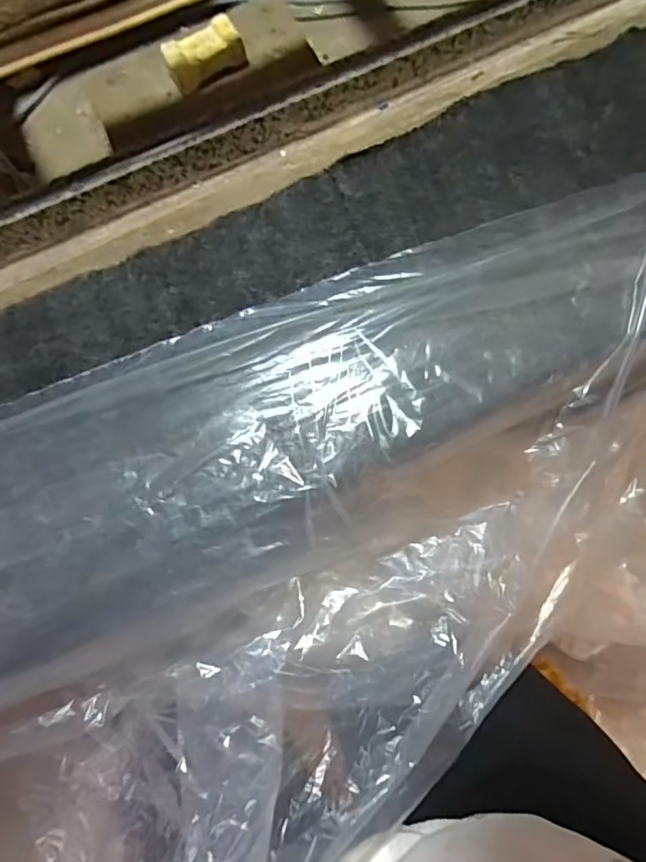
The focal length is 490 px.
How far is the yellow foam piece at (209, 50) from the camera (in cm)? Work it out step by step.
Endpoints: (169, 72), (240, 35)
Actual size ≈ 5.1 cm
Apparent size = √((240 - 169)² + (72 - 35)²) = 80 px
Depth = focal length × actual size / apparent size = 490 × 5.1 / 80 = 31.2 cm
